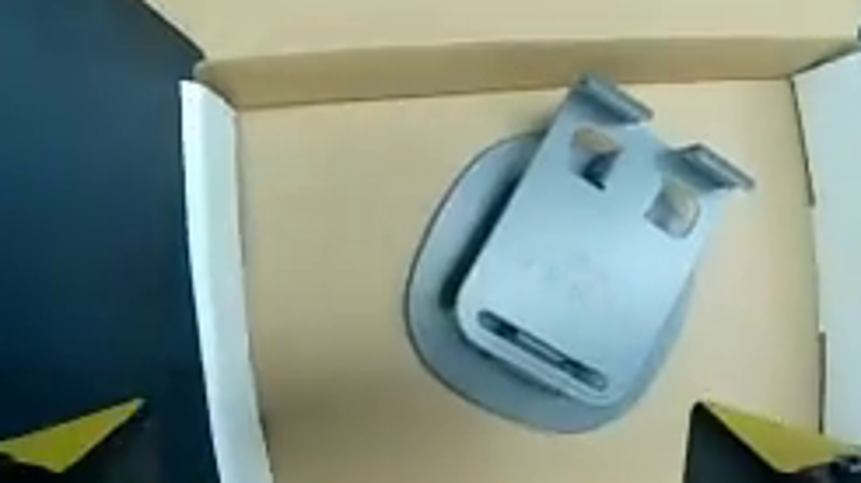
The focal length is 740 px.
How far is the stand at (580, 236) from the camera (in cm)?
22.2
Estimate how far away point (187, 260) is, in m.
0.210
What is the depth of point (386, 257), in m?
0.217
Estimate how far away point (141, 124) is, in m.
0.212
